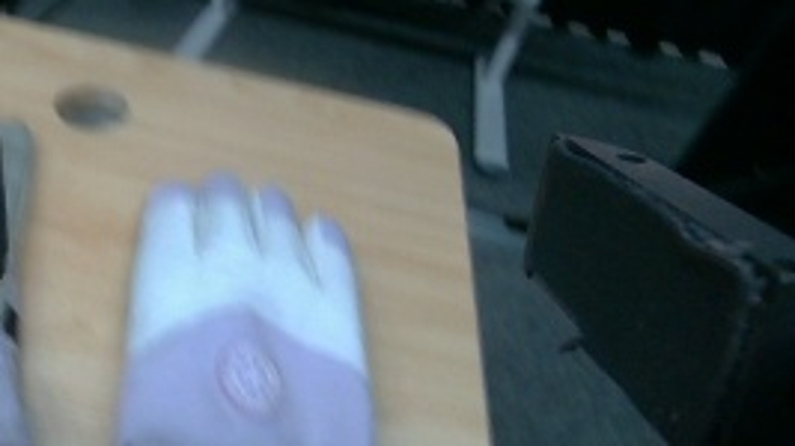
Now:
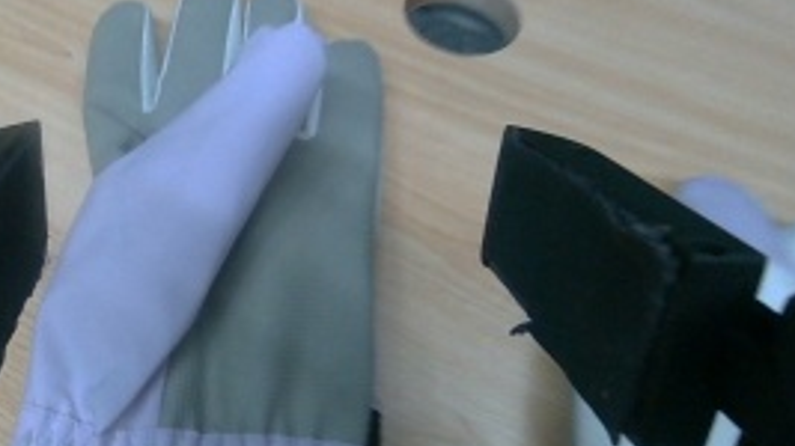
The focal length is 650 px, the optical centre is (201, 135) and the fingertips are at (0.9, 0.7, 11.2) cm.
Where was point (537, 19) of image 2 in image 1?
[139, 106]
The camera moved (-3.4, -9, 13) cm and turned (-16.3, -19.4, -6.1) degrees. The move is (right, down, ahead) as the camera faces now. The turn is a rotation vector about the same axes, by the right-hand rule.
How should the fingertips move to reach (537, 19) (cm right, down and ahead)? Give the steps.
Same point in image 1: (139, 106)
Lens distortion: small
With the camera's turn undone = (139, 106) rotated by (16.3, 19.4, 6.1) degrees = (381, -87)
Disparity in x = 381 - 537 = -156 px
Pixels from centre = 381 - 201 = 180 px
Depth = (focal length × move right - pixels from centre × move ahead) / disparity = (650 × (-3.4) - 180 × 13) / (-156) = (-2210 - 2340) / (-156) = -4550 / (-156) = 29.2 cm
Right of the camera = (x - centre x) × depth / focal length = (537 - 201) × 29.2 / 650 = 15.1 cm
Down from the camera = (y - centre y) × depth / focal length = (19 - 135) × 29.2 / 650 = -5.2 cm
From the fingertips = (right, down, depth) - fingertips = (15.1, -5.2, 29.2) - (0.9, 0.7, 11.2) = (14.2, -5.9, 18.0) cm
Between the fingers? no
